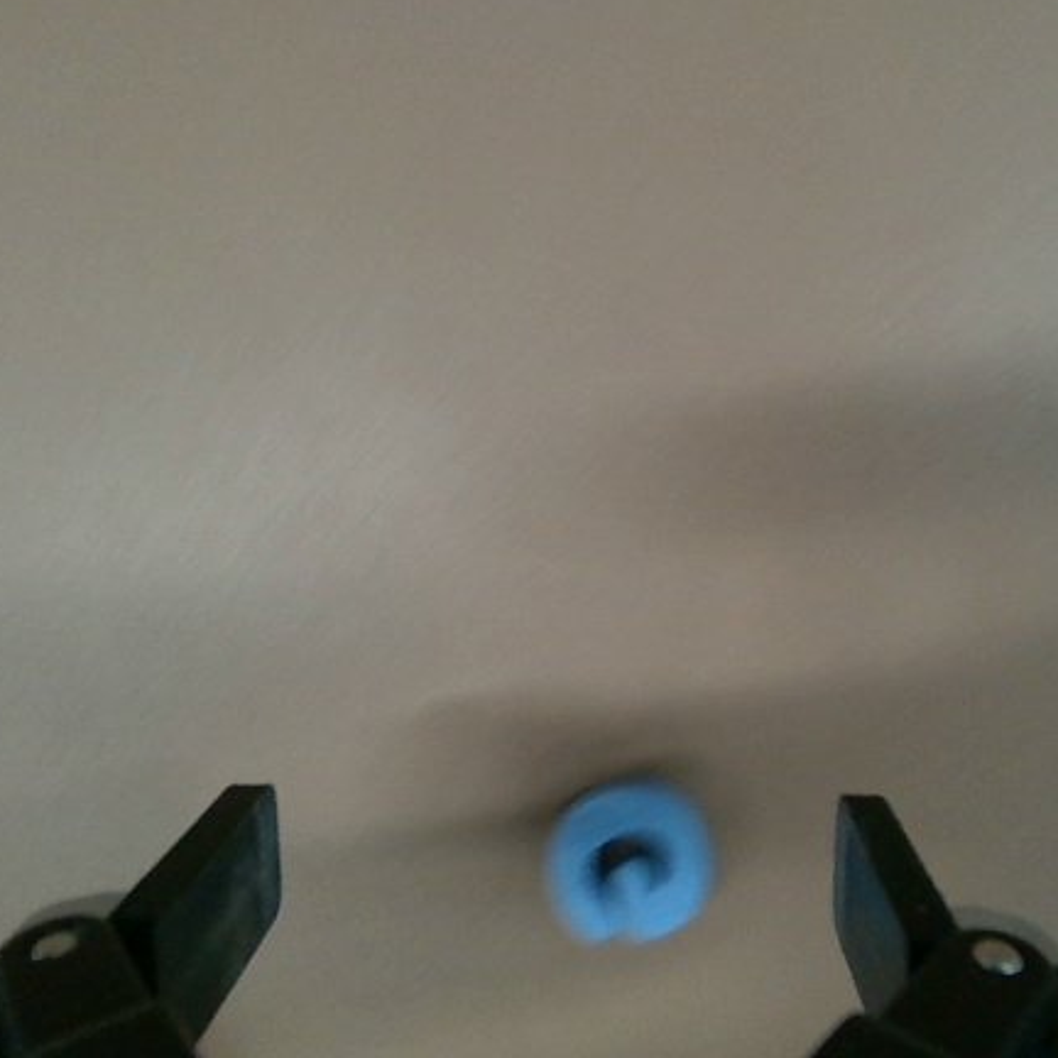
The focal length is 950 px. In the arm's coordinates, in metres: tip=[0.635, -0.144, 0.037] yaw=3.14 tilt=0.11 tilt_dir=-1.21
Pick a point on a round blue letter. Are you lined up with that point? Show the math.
Round blue letter: at (630, 853)
Spot straight below the gripper: (579, 767)
Offset right in the picture ≈ 0.011 m
Offset up in the picture ≈ -0.017 m
Picture right, in the arm's axes = (cos(yaw), sin(yaw)) = (cos(3.14), sin(3.14)) = (-1.000, 0.002)
Picture up, in the arm's axes = (-sin(yaw), cos(yaw)) = (-0.002, -1.000)
Move = offset right · picture right + offset up · picture up = 0.011 · (-1.000, 0.002) + (-0.017) · (-0.002, -1.000) = (-0.011, 0.017) m
Goal = tip + move = (0.635, -0.144) + (-0.011, 0.017) = (0.624, -0.127) m
Distance to move = √((-0.011)² + 0.017²) = 0.02025 m
Lined up (within 0.02 m)? 0.02025 ≥ 0.02, so no
